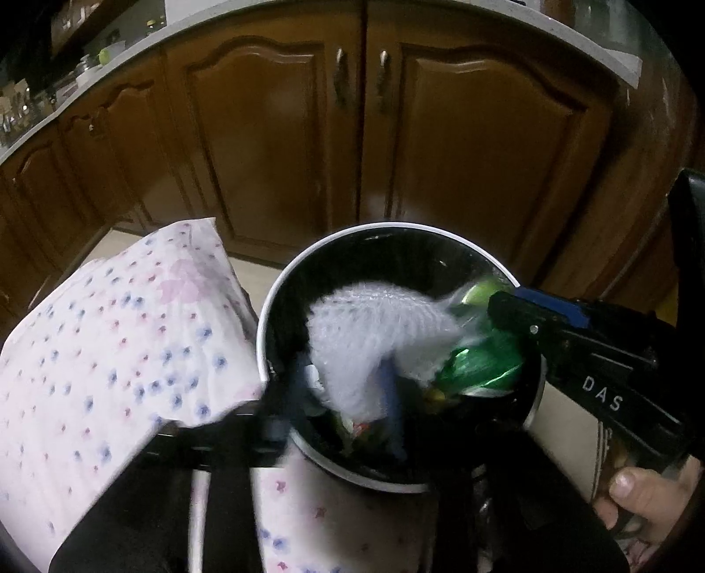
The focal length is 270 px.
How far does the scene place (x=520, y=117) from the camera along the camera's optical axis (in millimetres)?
310

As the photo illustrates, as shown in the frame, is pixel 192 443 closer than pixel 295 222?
Yes

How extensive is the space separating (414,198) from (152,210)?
36.48 inches

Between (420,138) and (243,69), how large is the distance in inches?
14.54

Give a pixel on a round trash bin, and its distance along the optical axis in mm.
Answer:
(282,304), 190 mm

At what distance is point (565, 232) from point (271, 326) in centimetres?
64.0

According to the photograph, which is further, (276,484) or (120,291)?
(120,291)

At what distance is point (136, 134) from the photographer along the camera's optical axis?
0.55m

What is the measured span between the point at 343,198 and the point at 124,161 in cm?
80.8

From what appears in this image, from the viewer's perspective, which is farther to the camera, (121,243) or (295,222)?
(121,243)

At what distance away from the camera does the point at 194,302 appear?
0.21 m

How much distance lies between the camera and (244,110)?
453 mm

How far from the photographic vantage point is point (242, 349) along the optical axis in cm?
19.0

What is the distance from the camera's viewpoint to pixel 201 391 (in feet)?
0.53

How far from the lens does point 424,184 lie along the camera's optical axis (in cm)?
49.0

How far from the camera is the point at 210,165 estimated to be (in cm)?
59.8

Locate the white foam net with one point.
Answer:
(375, 326)

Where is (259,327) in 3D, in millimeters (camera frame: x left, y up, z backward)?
(51, -24, -166)

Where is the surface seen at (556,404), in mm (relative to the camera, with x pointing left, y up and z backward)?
(-660, -348, -575)
